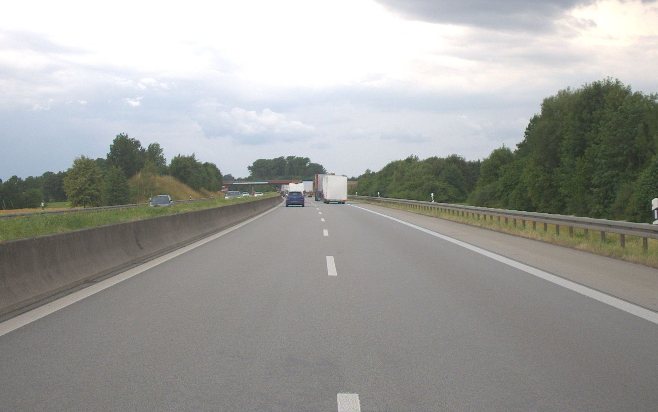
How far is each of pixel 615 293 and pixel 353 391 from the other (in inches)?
370

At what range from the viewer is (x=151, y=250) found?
82.2 feet

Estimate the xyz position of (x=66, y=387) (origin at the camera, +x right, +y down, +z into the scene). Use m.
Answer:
(-1.98, 1.40, 8.93)

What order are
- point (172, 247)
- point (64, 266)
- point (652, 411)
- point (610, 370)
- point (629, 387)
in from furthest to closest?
point (172, 247) → point (64, 266) → point (610, 370) → point (629, 387) → point (652, 411)

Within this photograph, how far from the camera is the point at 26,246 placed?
1545 centimetres

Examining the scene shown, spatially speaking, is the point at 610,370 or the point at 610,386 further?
the point at 610,370

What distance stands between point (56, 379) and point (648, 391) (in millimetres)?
4617

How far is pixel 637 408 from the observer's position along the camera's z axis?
822 cm

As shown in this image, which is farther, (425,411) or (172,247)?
(172,247)

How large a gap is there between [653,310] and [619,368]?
4.99 metres

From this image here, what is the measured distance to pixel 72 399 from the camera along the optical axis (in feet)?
27.8

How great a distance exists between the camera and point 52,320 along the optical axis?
44.3 feet

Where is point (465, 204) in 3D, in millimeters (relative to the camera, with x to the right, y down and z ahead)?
(7153, 109, 60751)

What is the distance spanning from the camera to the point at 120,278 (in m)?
19.3

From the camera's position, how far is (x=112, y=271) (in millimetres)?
20102

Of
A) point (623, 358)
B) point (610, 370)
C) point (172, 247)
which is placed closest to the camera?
point (610, 370)

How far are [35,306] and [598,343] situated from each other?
283 inches

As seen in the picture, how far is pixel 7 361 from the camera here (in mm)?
10361

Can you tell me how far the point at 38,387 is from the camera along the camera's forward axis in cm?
901

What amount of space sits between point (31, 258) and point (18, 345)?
4.44 m

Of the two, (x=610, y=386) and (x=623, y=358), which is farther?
(x=623, y=358)

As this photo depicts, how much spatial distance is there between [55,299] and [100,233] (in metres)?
4.62

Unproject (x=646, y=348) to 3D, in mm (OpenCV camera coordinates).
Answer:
(3068, 1399, 11260)
